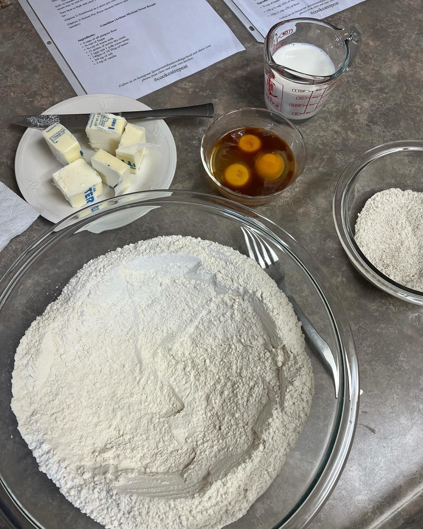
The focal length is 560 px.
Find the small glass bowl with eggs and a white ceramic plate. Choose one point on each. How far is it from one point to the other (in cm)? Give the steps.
Small glass bowl with eggs: at (253, 154), depth ≈ 62.3 cm
White ceramic plate: at (46, 163), depth ≈ 62.5 cm
Offset in the image plane ≈ 23.1 cm
Depth offset = 62.5 - 62.3 = 0.2 cm
Distance = √(offset in the image plane² + depth offset²) = √(23.1² + 0.2²) = 23.1 cm
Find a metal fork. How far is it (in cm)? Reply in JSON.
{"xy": [279, 278], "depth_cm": 55.7}
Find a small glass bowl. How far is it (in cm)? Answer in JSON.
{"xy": [253, 121], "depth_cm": 63.6}
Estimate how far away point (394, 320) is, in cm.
59.3
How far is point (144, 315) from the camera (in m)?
0.559
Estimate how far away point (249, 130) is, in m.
0.633
